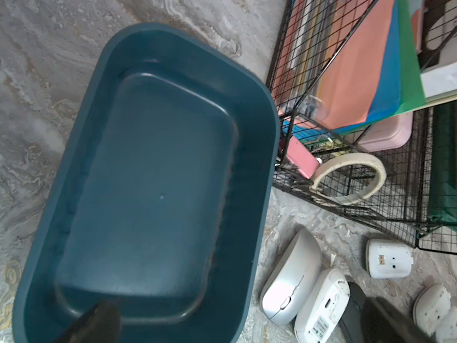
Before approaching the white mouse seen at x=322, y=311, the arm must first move ten centimetres to the right and twenty centimetres down.
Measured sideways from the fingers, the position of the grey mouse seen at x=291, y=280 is six centimetres to the right.
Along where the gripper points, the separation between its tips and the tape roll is twenty centimetres.
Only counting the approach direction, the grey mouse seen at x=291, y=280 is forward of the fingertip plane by fifteen centimetres.
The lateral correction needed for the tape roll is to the right.
